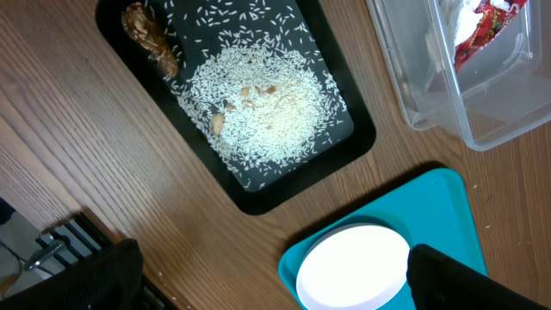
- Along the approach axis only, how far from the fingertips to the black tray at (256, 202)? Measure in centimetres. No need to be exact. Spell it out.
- twenty-three centimetres
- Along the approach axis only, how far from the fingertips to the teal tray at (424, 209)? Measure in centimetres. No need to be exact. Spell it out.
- twenty-eight centimetres
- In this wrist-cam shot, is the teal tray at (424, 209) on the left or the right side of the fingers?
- right
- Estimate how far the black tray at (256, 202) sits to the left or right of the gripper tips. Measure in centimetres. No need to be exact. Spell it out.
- left three centimetres
